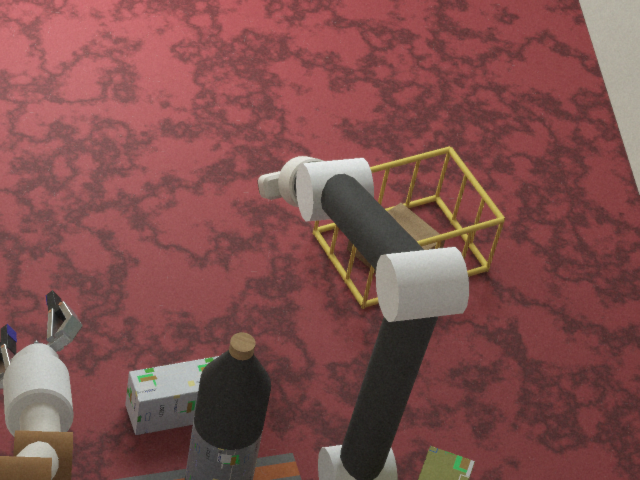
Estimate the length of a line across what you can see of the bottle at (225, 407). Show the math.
Physical size ≈ 8.6 cm
Endpoints: (196, 403), (265, 414)
Apparent size = √((265 − 196)² + (414 − 403)²) = 70 px
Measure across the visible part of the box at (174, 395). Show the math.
Physical size ≈ 8.7 cm
Endpoints: (169, 365), (180, 426)
Apparent size = √((180 − 169)² + (426 − 365)²) = 62 px
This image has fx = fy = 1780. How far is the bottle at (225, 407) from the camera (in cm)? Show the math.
Distance = focal length × physical size ÷ apparent size = 1780 × 8.6 ÷ 70 = 218.7 cm
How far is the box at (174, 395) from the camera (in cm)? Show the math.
Distance = focal length × physical size ÷ apparent size = 1780 × 8.7 ÷ 62 = 249.8 cm
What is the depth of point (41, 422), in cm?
183.3
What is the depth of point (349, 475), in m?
2.220
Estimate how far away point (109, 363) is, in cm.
247.3
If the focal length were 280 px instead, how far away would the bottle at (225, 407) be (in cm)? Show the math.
Distance = focal length × physical size ÷ apparent size = 280 × 8.6 ÷ 70 = 34.4 cm
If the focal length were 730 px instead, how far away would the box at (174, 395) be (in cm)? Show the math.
Distance = focal length × physical size ÷ apparent size = 730 × 8.7 ÷ 62 = 102.4 cm
